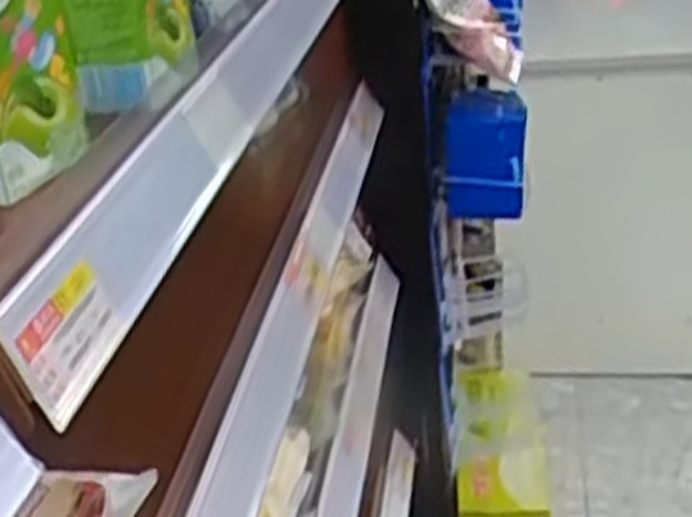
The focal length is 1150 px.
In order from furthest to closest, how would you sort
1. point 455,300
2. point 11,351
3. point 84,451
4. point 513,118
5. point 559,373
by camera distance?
point 559,373
point 455,300
point 513,118
point 84,451
point 11,351

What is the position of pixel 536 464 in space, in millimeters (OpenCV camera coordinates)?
(245, 265, 1495)

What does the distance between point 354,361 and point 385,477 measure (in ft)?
1.05

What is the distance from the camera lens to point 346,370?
1.05 metres

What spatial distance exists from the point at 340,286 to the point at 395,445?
325mm

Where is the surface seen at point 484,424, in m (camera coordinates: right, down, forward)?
(0.194, 0.233, 1.627)

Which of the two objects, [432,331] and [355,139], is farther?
[432,331]

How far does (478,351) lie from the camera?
5.727 feet

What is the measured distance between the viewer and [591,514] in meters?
2.48

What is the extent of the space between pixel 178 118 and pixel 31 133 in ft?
0.31

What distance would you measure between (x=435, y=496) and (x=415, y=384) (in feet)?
0.54

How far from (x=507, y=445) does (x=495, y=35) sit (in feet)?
1.76

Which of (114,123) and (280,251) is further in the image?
(280,251)

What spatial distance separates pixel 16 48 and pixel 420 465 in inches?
41.28

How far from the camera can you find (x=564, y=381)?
2.91 meters

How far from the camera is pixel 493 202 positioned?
51.45 inches

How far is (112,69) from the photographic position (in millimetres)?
528

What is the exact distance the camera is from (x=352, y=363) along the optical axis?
1065mm

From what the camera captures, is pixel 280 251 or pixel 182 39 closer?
pixel 182 39

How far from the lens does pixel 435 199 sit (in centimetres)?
136.9

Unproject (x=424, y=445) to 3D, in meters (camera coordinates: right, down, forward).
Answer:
(0.095, 0.227, 1.404)

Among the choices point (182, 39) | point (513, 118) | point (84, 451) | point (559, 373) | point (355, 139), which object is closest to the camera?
point (84, 451)

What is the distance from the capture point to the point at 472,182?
128.6 centimetres
